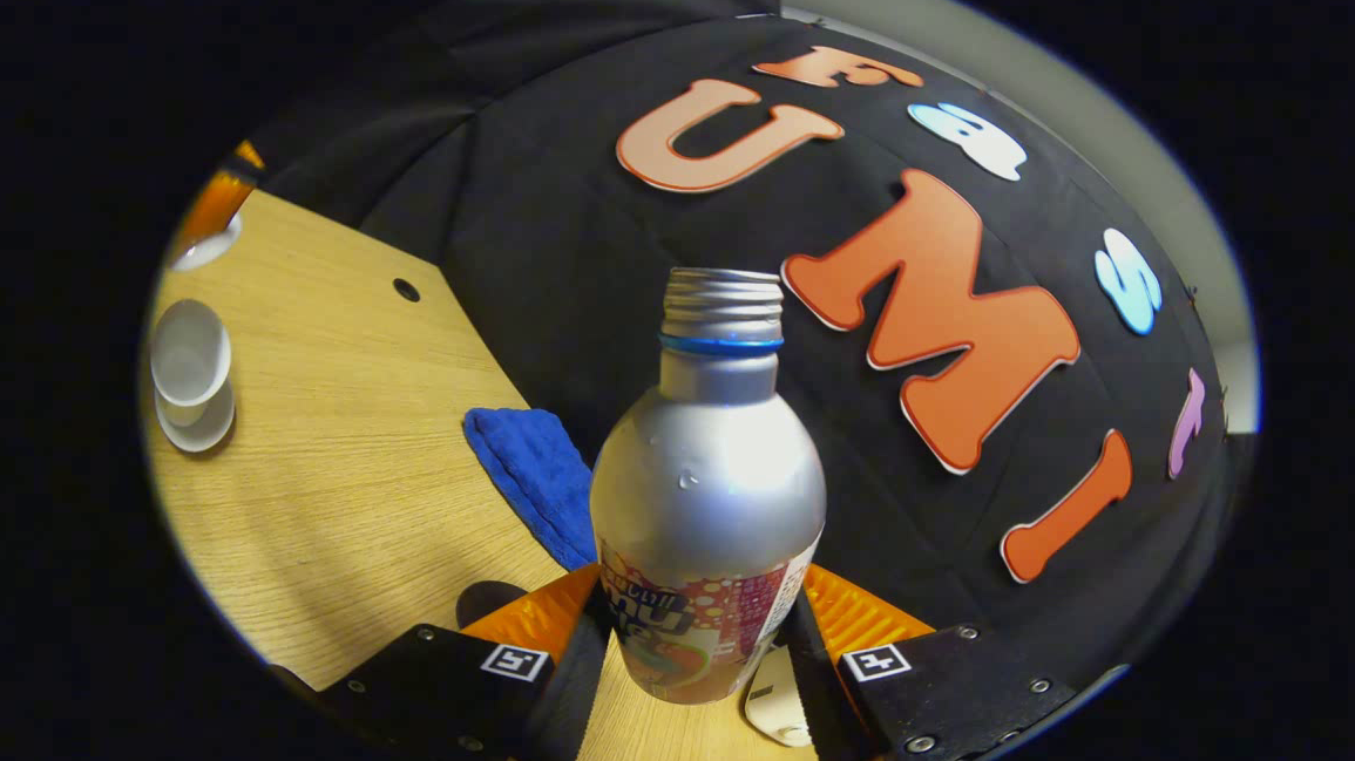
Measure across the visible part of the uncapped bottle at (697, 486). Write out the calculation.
Real size: about 5.7 cm
Edges: (591, 486), (825, 486)
Size in pixels = 825 - 591 = 234 px
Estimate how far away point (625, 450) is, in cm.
8.5
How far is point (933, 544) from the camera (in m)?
0.382
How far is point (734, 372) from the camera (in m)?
0.080
